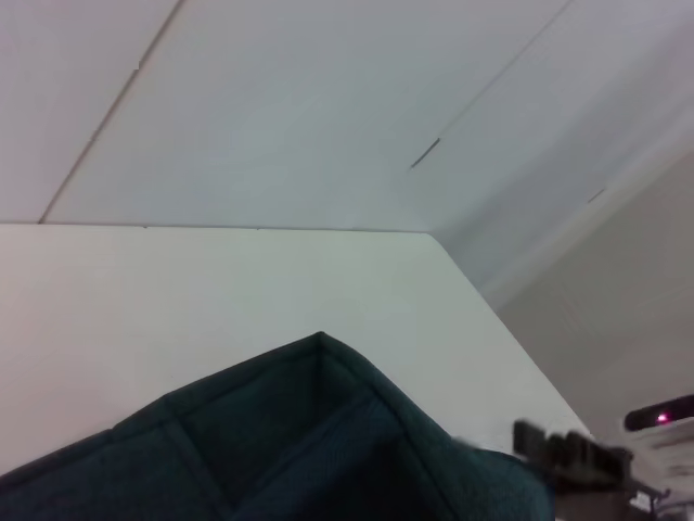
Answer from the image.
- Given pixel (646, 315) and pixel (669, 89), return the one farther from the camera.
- My answer is pixel (646, 315).
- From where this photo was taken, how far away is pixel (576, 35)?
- Estimated at 63.6cm.
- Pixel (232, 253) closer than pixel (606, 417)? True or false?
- true
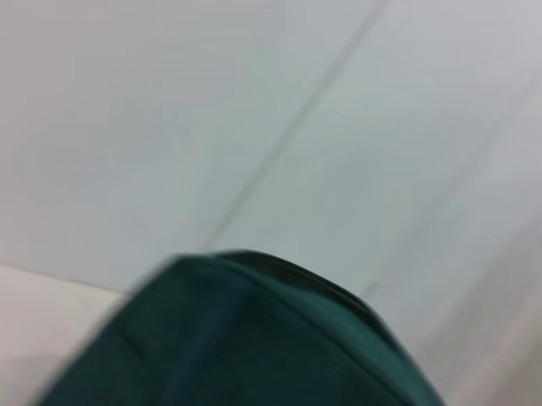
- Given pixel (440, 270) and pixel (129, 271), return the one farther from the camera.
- My answer is pixel (440, 270).
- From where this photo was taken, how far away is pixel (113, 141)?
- Estimated at 47.1cm.
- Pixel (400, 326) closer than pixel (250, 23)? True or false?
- false
